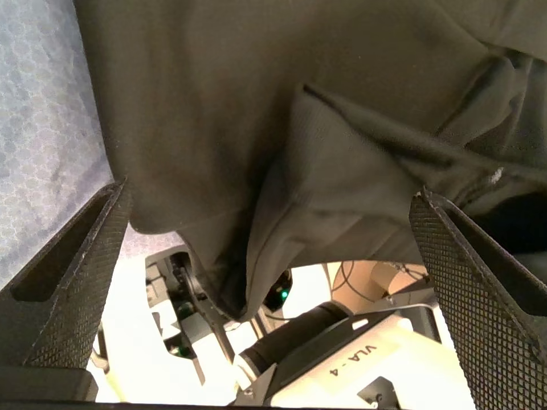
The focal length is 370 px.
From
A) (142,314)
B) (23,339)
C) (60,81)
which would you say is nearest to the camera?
(23,339)

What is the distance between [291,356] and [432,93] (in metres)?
0.334

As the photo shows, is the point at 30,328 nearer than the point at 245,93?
Yes

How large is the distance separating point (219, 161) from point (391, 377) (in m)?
0.341

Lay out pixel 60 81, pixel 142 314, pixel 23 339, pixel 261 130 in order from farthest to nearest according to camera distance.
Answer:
pixel 142 314 → pixel 261 130 → pixel 60 81 → pixel 23 339

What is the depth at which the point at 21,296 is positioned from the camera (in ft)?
0.250

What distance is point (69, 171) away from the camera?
0.703 ft

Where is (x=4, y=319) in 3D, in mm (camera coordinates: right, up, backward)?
(-53, -23, -69)

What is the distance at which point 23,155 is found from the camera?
0.195 m

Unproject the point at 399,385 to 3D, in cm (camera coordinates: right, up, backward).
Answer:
(14.9, -21.6, -45.1)

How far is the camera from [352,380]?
0.399 metres

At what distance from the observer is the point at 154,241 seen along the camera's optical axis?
0.904ft

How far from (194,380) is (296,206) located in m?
0.745

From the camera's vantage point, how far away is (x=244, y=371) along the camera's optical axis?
1.628ft

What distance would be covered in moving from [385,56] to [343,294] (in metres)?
1.051

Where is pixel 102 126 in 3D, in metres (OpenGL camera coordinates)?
(-0.092, 0.042, -0.193)

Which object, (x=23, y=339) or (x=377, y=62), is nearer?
(x=23, y=339)

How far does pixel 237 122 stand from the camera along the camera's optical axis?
24.7 centimetres

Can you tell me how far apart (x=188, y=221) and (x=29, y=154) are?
0.319 feet

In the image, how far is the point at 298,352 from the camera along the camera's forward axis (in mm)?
463

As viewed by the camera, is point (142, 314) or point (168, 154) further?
point (142, 314)

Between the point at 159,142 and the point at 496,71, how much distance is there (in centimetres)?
29.0

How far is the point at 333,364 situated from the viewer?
1.391 feet
